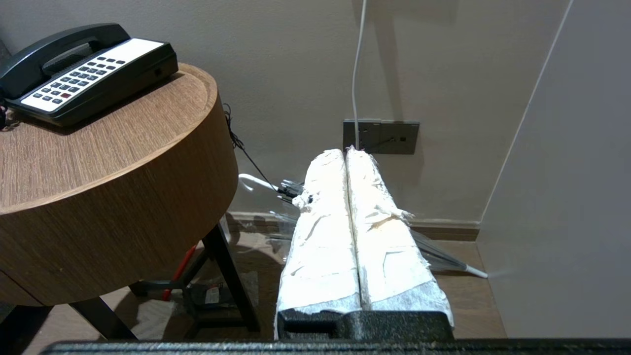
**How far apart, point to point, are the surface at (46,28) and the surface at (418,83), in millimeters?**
That's roughly 781 mm.

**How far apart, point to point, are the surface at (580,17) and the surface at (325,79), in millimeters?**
That's roughly 440 mm.

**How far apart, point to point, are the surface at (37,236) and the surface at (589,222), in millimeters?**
That's roughly 712 mm.

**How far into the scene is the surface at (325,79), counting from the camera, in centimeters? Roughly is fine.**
Estimated at 67 cm.

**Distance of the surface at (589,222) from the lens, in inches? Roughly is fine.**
About 19 in from the camera.

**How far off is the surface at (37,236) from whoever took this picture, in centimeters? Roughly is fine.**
Depth: 31 cm.

